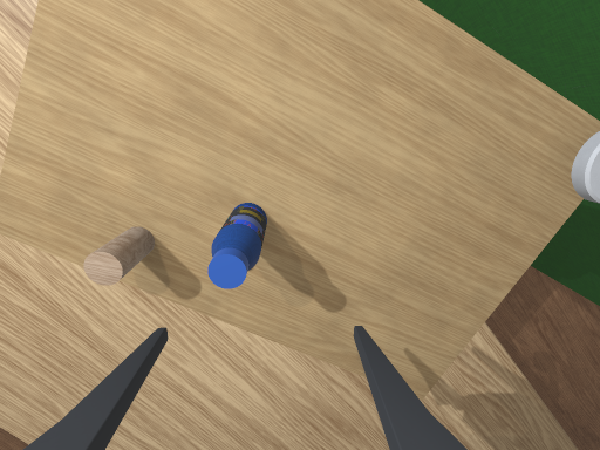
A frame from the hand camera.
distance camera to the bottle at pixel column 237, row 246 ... 0.250 metres
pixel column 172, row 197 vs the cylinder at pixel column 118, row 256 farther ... pixel column 172, row 197
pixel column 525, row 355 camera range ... 1.362 metres
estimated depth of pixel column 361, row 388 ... 0.450 metres
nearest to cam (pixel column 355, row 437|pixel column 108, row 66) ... pixel column 108, row 66
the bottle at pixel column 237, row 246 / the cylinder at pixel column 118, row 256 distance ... 0.134 metres
